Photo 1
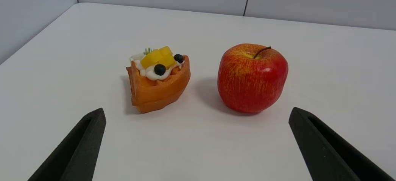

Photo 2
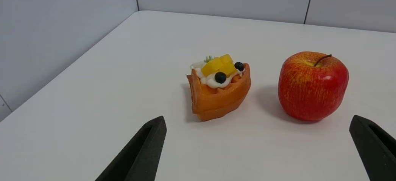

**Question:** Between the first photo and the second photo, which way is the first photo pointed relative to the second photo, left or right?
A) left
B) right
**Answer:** B)

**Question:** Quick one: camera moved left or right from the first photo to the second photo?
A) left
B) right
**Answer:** A)

